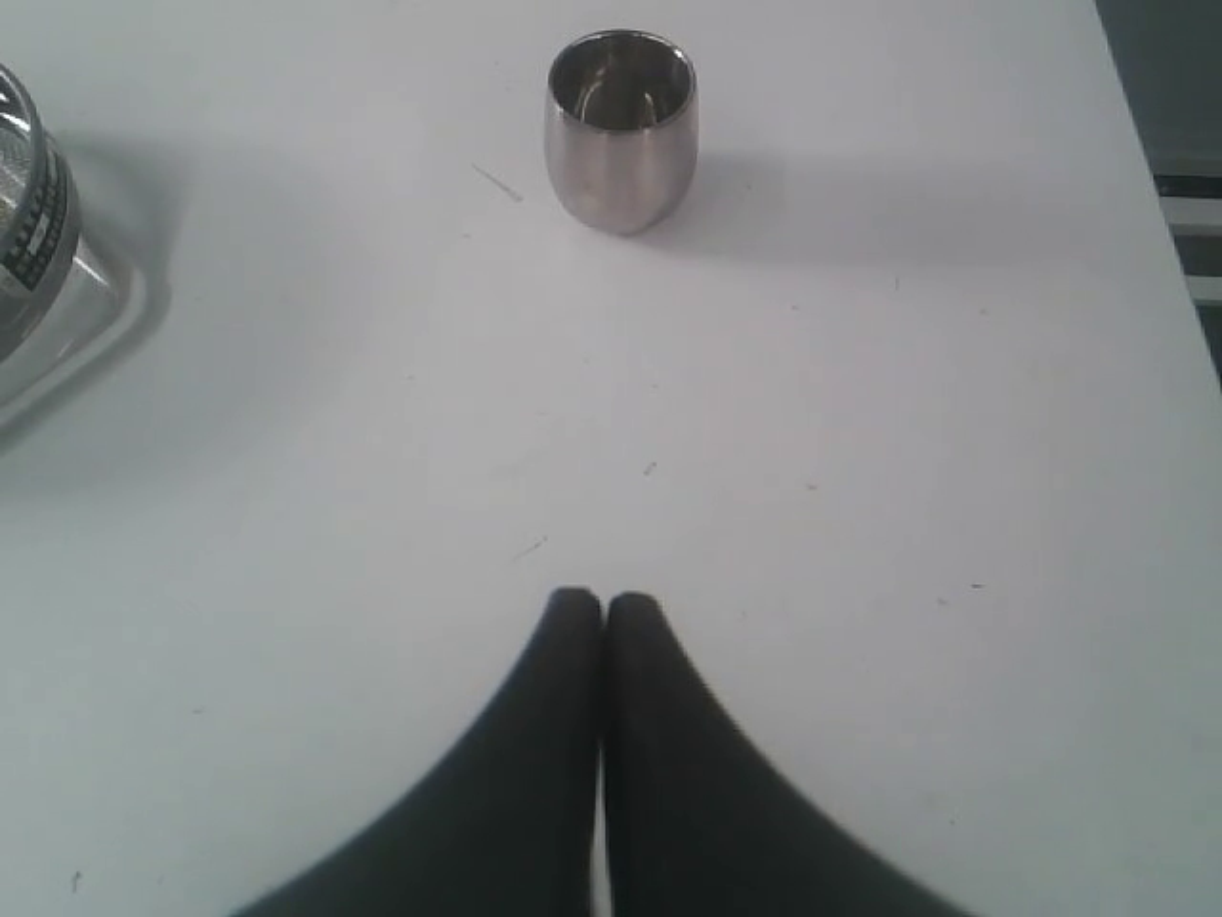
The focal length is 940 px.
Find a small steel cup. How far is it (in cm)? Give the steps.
Location: (621, 142)
Opposite edges: (547, 132), (697, 132)
Size in the image = 697 - 547 = 150 px
Real size: about 7.0 cm
Distance from the camera = focal length * real size / size in the image = 940 * 7.0 / 150 = 43.9 cm
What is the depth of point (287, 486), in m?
0.409
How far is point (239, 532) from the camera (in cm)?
39.9
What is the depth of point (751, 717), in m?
0.357
